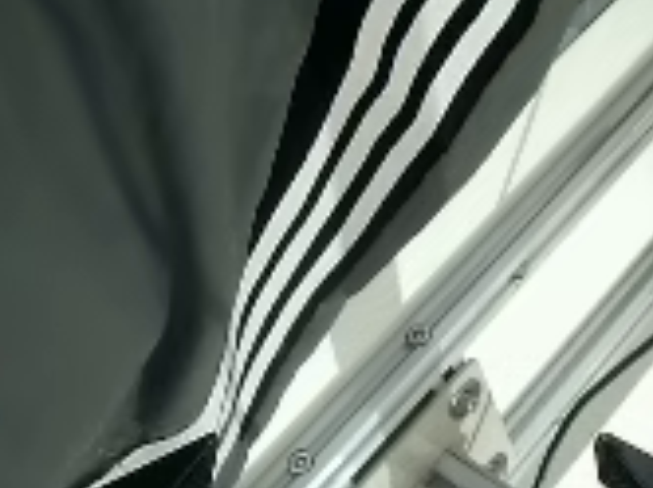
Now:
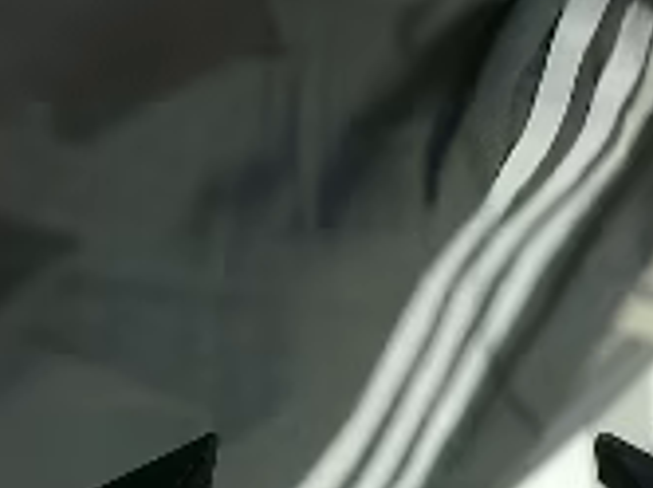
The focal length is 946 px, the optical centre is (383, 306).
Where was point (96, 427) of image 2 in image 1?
out of view
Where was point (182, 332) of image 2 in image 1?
out of view
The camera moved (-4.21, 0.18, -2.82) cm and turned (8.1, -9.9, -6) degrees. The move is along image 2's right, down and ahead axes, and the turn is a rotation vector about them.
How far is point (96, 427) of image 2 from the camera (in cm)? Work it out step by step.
In image 1: out of view, so can't triangulate
Depth ~ 24.6 cm
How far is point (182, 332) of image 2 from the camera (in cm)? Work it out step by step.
In image 1: out of view, so can't triangulate
Depth ~ 25.3 cm
